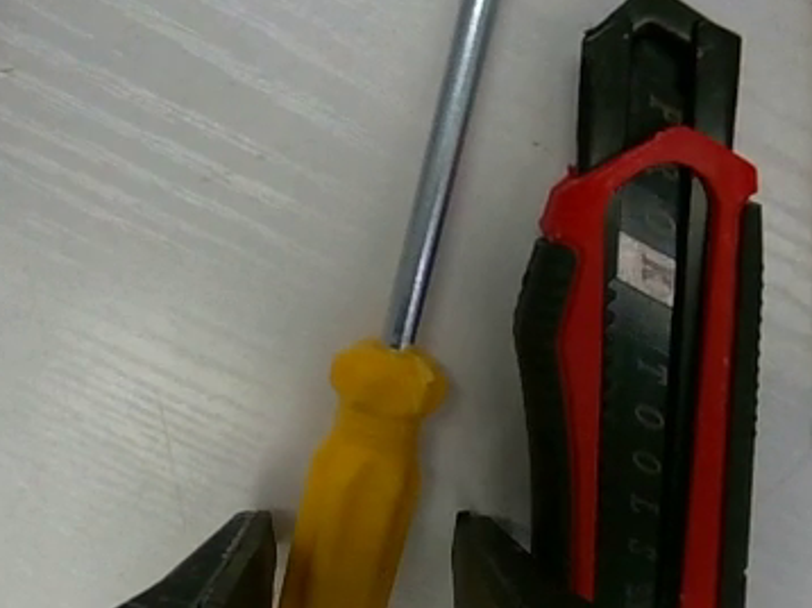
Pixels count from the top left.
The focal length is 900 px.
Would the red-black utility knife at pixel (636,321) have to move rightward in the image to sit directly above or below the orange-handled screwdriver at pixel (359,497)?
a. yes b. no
b
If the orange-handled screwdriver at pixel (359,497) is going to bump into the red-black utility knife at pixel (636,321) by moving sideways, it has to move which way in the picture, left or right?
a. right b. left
a
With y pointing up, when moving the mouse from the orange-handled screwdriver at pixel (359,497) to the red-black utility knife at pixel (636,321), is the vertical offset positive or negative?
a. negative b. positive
b
